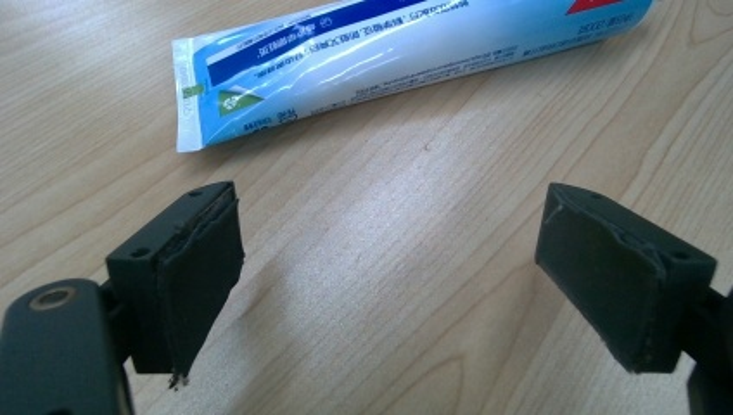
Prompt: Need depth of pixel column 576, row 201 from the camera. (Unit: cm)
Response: 8.5 centimetres from the camera.

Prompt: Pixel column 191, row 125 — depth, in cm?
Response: Estimated at 13.3 centimetres.

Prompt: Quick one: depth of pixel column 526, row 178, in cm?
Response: Looks like 13.7 centimetres.

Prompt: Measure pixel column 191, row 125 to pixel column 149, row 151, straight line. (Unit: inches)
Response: ~0.8 inches

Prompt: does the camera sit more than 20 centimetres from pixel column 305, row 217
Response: No

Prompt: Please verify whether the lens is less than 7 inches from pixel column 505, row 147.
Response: Yes

